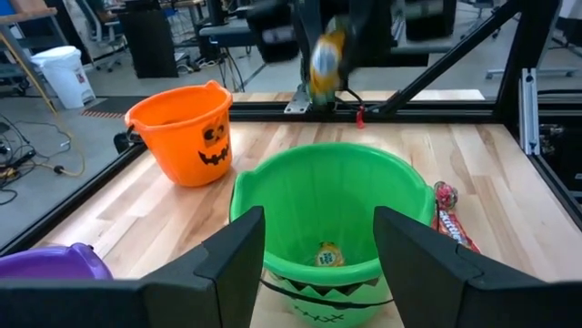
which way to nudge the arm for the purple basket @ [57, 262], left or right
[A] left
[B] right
[A]
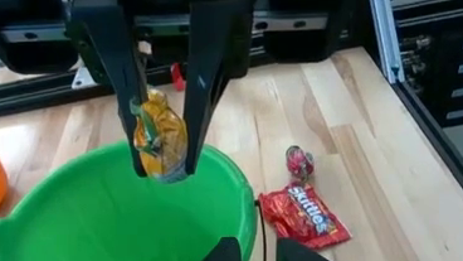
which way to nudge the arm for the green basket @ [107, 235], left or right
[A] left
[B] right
[A]
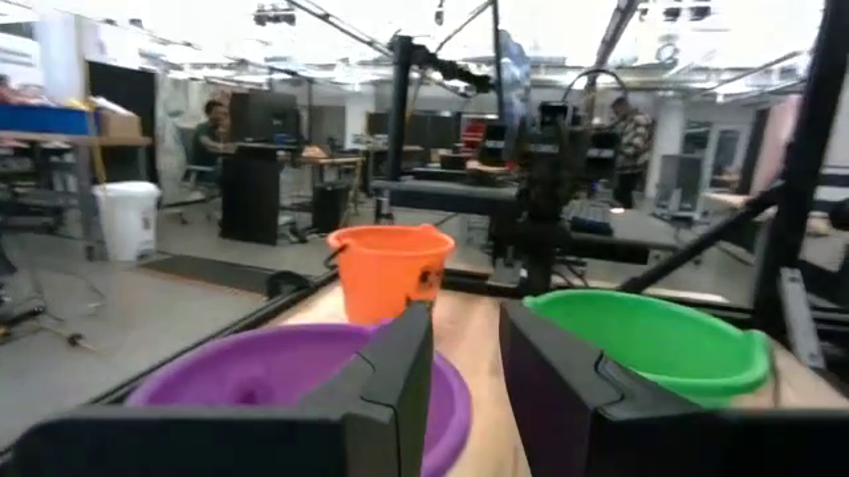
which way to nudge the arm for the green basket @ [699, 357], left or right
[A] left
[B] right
[B]
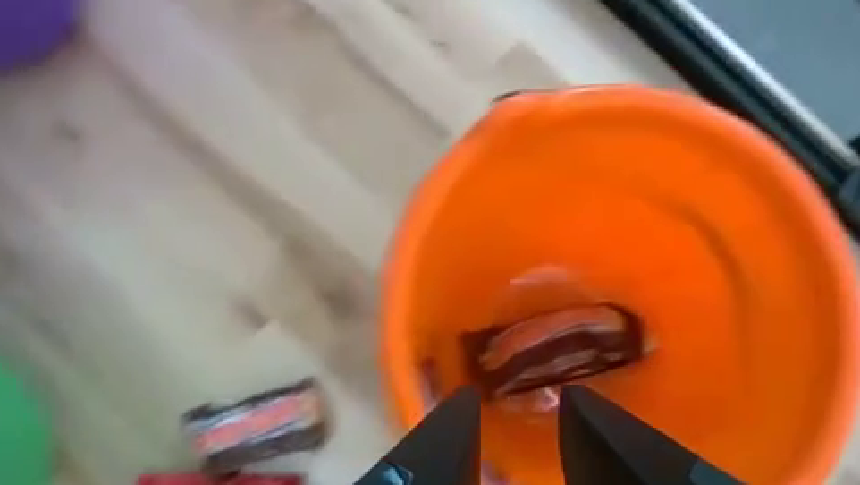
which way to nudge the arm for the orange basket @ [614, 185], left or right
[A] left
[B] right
[B]
